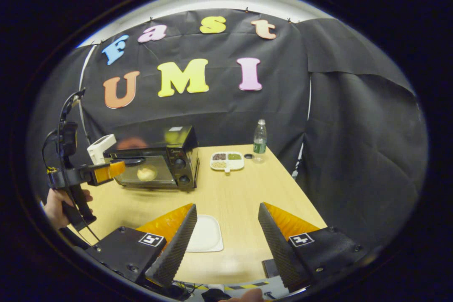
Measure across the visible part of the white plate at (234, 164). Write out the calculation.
Real size ≈ 15.7 cm
Edges: (209, 162), (243, 162)
Size in the image = 243 - 209 = 34 px
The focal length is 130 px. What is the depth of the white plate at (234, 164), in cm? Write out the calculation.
Distance = focal length · real size / size in the image = 130 · 15.7 / 34 = 60.0 cm
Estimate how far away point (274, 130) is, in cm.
94.4
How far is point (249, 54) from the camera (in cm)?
69.8
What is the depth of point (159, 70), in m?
0.672
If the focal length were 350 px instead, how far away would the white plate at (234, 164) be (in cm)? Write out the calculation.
Distance = focal length · real size / size in the image = 350 · 15.7 / 34 = 161.6 cm
